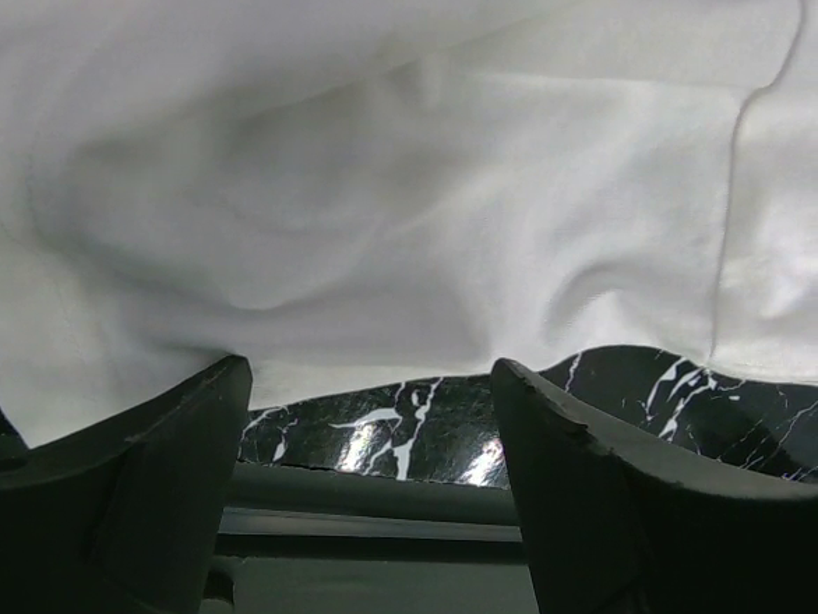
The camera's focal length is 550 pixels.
1. How far to the side of the end effector does the white cloth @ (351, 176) lie?
0.4 centimetres left.
2. What is the projected distance from the fingertips to the white cloth along the approach direction?
a) 1.5 centimetres b) 2.6 centimetres c) 0.5 centimetres d) 0.9 centimetres
b) 2.6 centimetres
